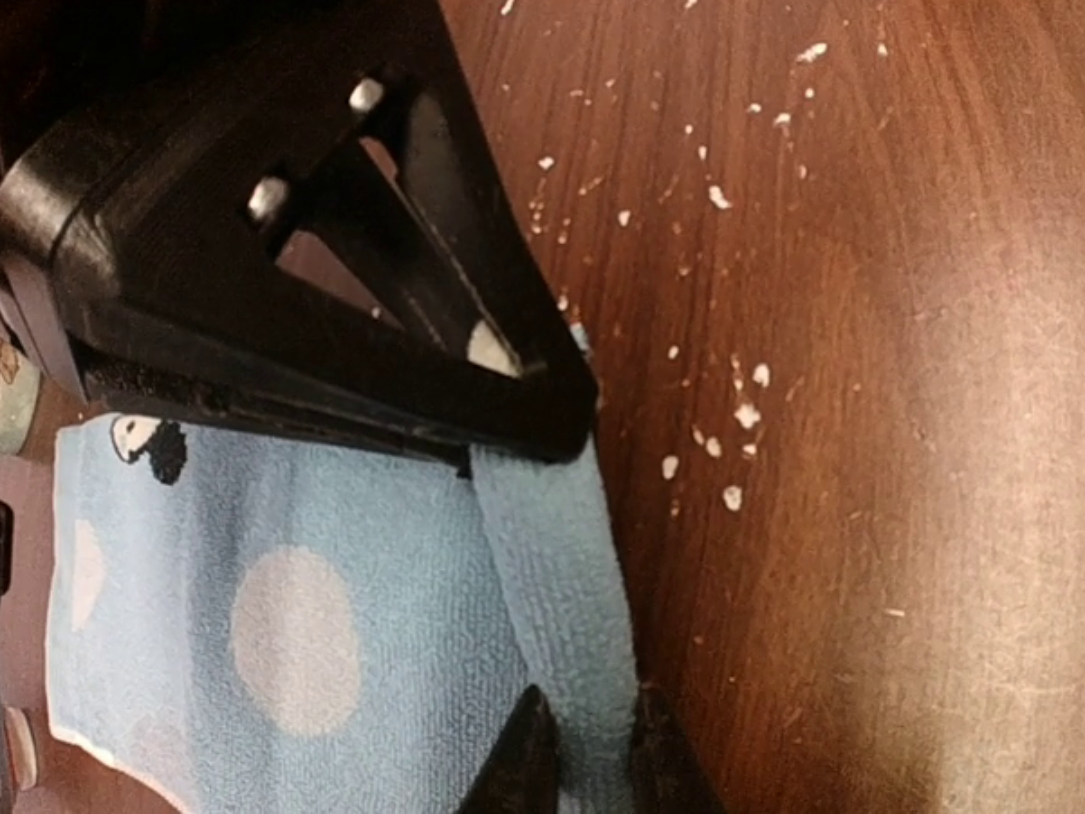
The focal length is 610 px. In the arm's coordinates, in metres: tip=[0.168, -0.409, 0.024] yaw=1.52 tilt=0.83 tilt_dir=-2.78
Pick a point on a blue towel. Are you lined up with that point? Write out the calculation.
Blue towel: at (295, 625)
Spot straight below the gripper: (592, 714)
Error right in the picture ≈ -0.077 m
Error up in the picture ≈ 0.010 m
Picture right, in the arm's axes = (cos(yaw), sin(yaw)) = (cos(1.52), sin(1.52)) = (0.051, 0.999)
Picture up, in the arm's axes = (-sin(yaw), cos(yaw)) = (-0.999, 0.051)
Move = error right · picture right + error up · picture up = -0.077 · (0.051, 0.999) + 0.010 · (-0.999, 0.051) = (-0.014, -0.076) m
Target = tip + move = (0.168, -0.409) + (-0.014, -0.076) = (0.154, -0.485) m
Distance to move = √((-0.014)² + (-0.076)²) = 0.077 m
Lined up (within 0.02 m)? 0.077 ≥ 0.02, so no
